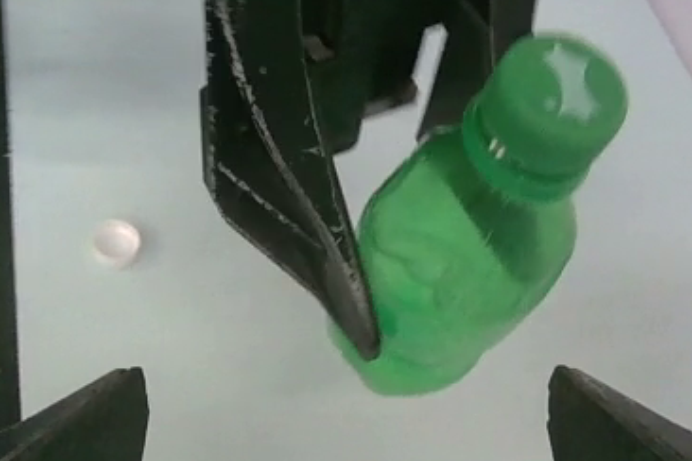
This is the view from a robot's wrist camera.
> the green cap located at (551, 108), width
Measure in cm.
2.8 centimeters or so.
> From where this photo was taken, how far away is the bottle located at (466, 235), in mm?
I'd say 188 millimeters.
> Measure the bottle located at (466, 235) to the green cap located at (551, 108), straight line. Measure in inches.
Approximately 1.7 inches.
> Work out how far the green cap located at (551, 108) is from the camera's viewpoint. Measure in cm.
The depth is 15.5 centimeters.
